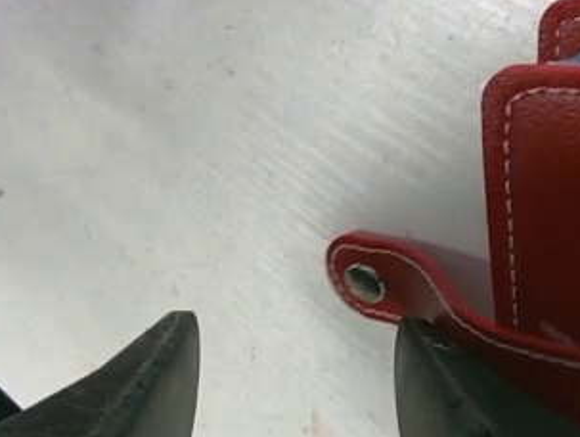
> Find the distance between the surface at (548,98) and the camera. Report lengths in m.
0.099 m.
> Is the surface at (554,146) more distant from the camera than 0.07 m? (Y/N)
Y
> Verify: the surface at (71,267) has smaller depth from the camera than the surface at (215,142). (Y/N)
N
